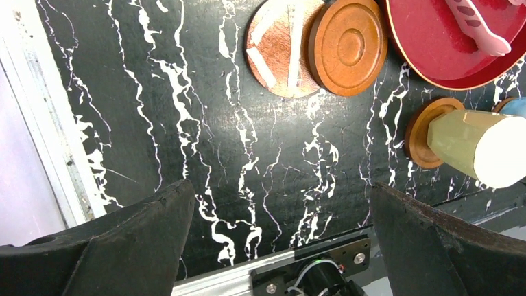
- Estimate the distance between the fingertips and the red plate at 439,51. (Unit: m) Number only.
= 0.356
